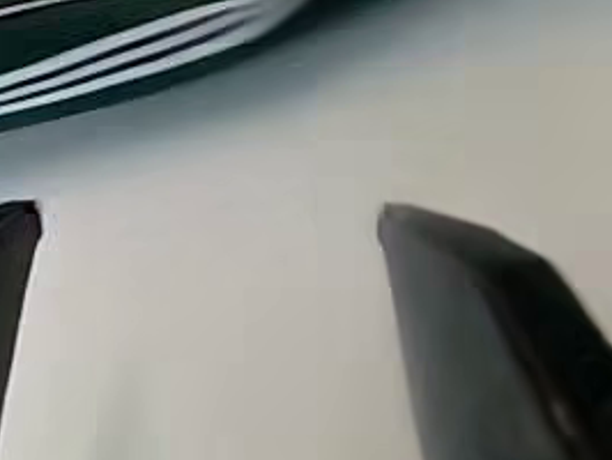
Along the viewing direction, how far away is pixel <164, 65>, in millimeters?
Estimated at 147 mm.
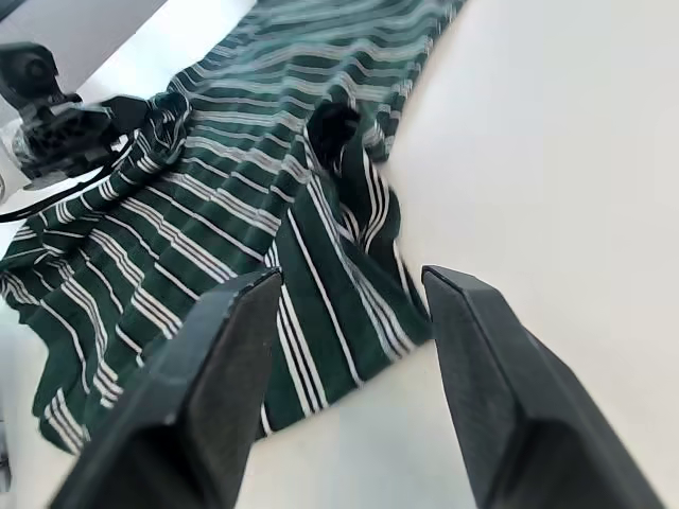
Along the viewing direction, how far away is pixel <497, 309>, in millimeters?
Estimated at 68 mm.
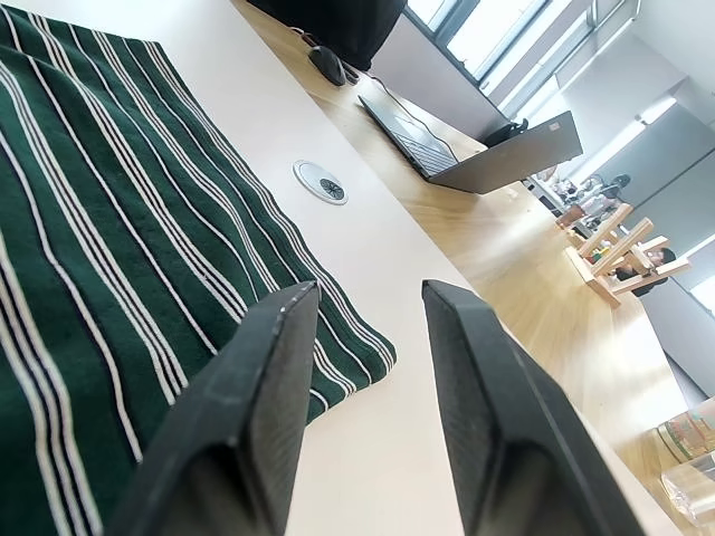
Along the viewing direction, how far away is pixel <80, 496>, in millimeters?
Estimated at 103 mm.
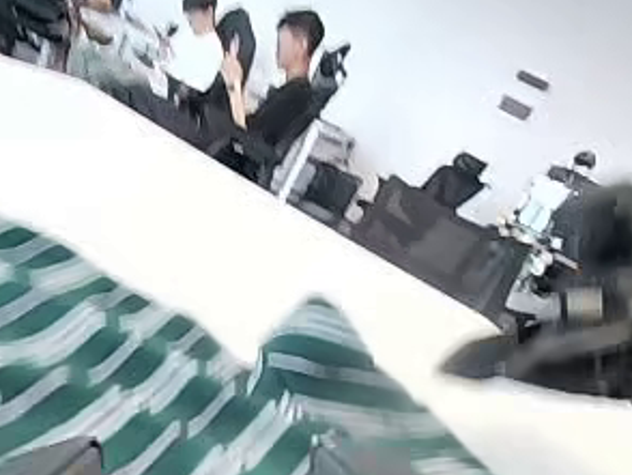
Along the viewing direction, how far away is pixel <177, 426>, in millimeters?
Estimated at 213 mm.
